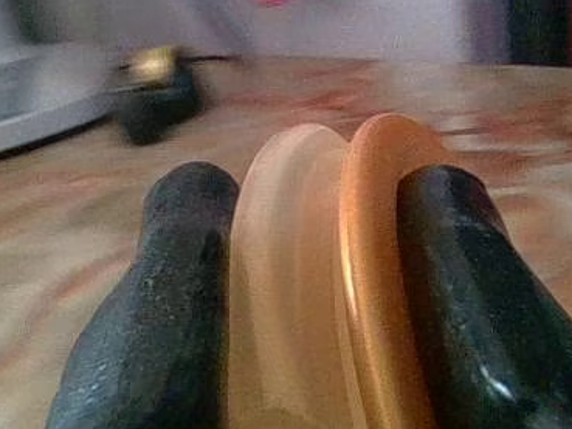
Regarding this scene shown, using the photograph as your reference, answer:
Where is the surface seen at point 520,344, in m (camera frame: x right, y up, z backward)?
(0.023, -0.013, -0.062)

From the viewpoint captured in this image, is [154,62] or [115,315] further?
[154,62]

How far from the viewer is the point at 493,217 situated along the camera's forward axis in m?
0.084

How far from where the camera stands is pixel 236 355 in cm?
7.7

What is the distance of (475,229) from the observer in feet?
0.255

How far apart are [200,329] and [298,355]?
16mm

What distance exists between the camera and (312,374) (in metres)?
0.076

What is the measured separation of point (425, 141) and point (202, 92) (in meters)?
0.479

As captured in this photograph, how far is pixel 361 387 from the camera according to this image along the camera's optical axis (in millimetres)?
73

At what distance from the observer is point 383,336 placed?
0.073 meters

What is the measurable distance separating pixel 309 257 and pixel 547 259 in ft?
0.845

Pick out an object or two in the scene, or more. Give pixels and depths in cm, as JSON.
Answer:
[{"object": "orange disc", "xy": [348, 301], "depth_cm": 7.6}]

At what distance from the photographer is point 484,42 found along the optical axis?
0.669 m

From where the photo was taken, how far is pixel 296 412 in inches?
2.96

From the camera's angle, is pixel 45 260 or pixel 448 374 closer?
pixel 448 374

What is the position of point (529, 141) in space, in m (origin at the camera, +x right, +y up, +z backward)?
(0.163, 0.049, -0.416)

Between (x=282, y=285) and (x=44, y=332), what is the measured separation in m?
0.298

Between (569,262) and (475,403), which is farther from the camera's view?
(569,262)
